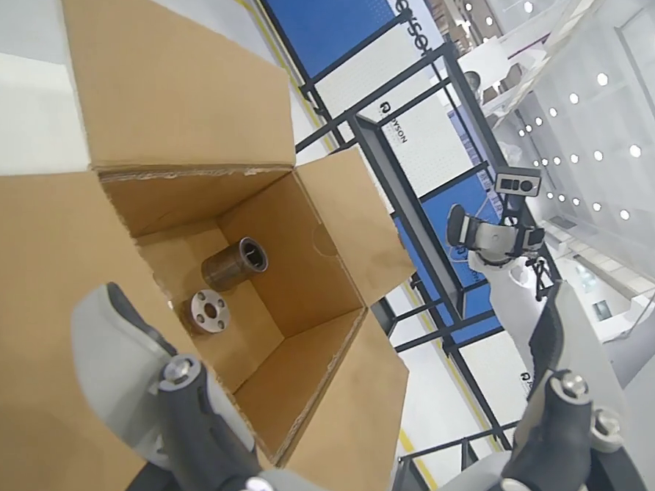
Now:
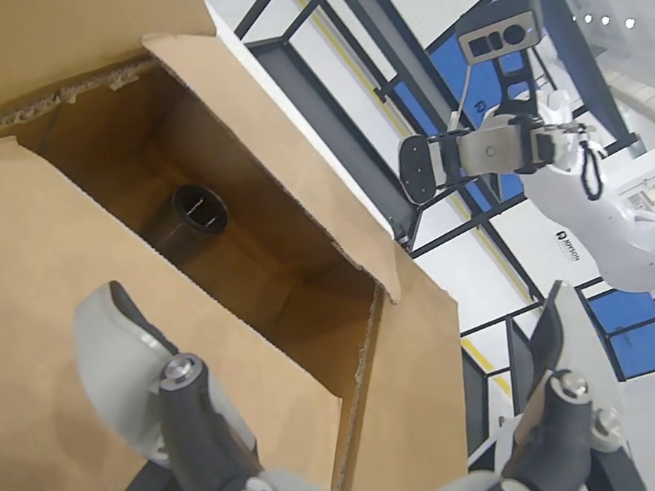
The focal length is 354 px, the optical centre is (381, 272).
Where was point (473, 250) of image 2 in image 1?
[443, 377]
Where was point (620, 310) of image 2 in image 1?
hidden
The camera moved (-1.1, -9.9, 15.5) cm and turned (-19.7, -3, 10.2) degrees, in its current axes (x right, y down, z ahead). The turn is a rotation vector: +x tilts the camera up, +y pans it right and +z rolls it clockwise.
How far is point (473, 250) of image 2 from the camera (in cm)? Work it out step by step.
Same point in image 1: (443, 377)
Lens distortion: small
Without the rotation = (443, 377) rotated by (19.7, 3, -10.2) degrees = (466, 240)
Parallax in y = 240 - 250 = -10 px
Pixels from centre = 240 - 272 = -32 px
Depth = (focal length × move down - pixels from centre × move ahead) / parallax = (354 × (-9.9) - (-32) × 15.5) / (-10) = (-3504.6 - (-496)) / (-10) = -3008.6 / (-10) = 300.9 cm
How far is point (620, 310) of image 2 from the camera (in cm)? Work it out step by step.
Same point in image 1: hidden, so can't triangulate
Depth by eye ≈ 324.3 cm
